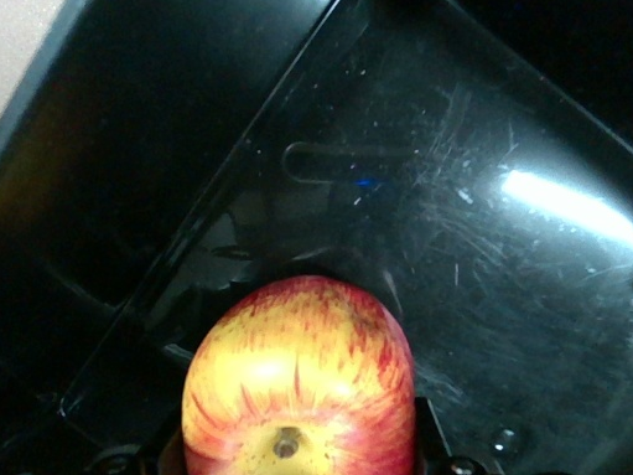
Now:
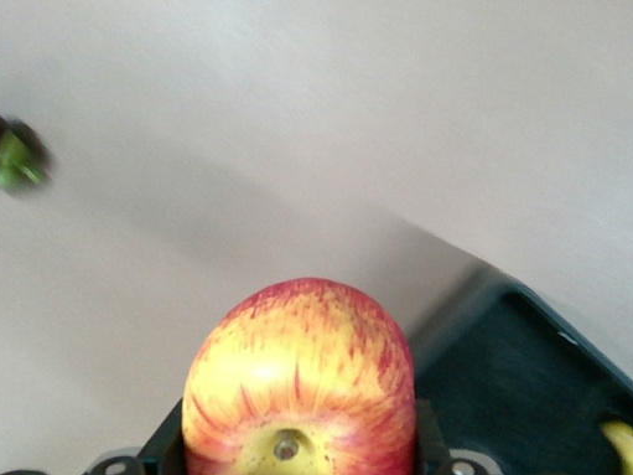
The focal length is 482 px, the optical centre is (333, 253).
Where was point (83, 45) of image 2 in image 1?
out of view
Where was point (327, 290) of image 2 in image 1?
moved
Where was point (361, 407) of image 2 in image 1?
moved
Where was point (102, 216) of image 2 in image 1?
out of view
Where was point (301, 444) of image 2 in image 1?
moved
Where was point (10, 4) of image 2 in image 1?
out of view
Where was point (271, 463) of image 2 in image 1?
moved
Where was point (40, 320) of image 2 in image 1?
out of view
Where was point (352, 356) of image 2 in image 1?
moved
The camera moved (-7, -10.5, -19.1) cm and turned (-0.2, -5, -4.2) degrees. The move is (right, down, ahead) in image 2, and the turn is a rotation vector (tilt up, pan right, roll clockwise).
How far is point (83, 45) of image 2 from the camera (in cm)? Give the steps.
In image 1: out of view, so can't triangulate
Estimated depth ≈ 37.5 cm
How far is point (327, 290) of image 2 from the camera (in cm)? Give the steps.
In image 1: it moved, so can't triangulate
Estimated depth ≈ 14.0 cm
